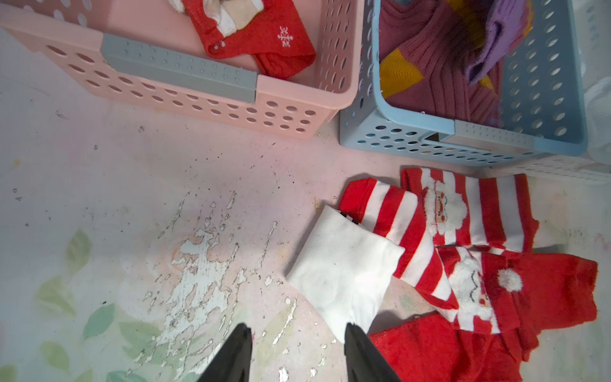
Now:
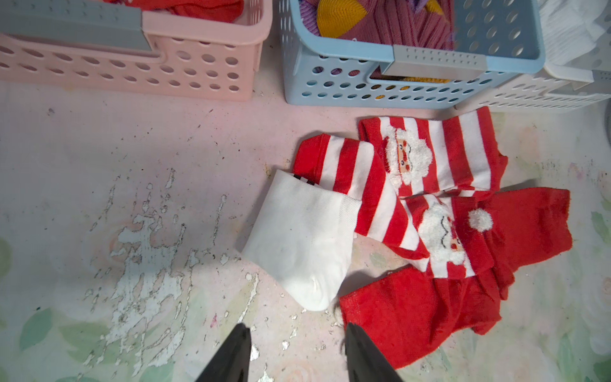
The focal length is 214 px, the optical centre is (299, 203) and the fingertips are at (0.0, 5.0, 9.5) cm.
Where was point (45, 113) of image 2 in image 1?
[136, 129]
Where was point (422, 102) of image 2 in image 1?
[462, 160]
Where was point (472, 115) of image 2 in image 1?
[510, 179]
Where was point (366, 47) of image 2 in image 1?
[432, 120]
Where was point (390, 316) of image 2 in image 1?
[416, 361]
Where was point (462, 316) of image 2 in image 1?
[483, 372]
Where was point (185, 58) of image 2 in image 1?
[271, 105]
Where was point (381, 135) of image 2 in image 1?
[422, 185]
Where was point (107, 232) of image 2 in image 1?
[171, 242]
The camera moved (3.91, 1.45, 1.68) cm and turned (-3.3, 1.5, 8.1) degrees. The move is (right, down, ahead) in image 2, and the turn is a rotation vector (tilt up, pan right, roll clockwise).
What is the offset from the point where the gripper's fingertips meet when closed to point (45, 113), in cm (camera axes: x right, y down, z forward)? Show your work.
In image 1: (136, 129)
Lens distortion: small
With the camera's turn undone = (136, 129) rotated by (3.3, -1.5, -8.1) degrees = (114, 139)
Shift in x = 114 - 45 = 69 px
Pixels from centre = 114 - 299 = -185 px
Depth = (focal length · move right - pixels from centre · move ahead) / shift = (214 · 3.91 - (-185) · 1.68) / 69 = (836.74 - (-310.8)) / 69 = 1147.54 / 69 = 16.6 cm
Right of the camera ≈ -19.7 cm
Down from the camera ≈ -6.7 cm
From the fingertips = (right, down, depth) - fingertips = (-19.7, -6.7, 16.6) - (0.0, 5.0, 9.5) = (-19.7, -11.7, 7.1) cm
Between the fingers? no
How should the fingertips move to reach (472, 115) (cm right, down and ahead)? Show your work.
In image 1: (510, 179)
Lens distortion: small
With the camera's turn undone = (510, 179) rotated by (3.3, -1.5, -8.1) degrees = (495, 138)
Shift in x = 495 - 472 = 23 px
Pixels from centre = 495 - 299 = 196 px
Depth = (focal length · move right - pixels from centre · move ahead) / shift = (214 · 3.91 - 196 · 1.68) / 23 = (836.74 - 329.28) / 23 = 507.46 / 23 = 22.1 cm
Right of the camera ≈ 18.0 cm
Down from the camera ≈ -8.6 cm
From the fingertips = (right, down, depth) - fingertips = (18.0, -8.6, 22.1) - (0.0, 5.0, 9.5) = (18.0, -13.6, 12.6) cm
Between the fingers? no
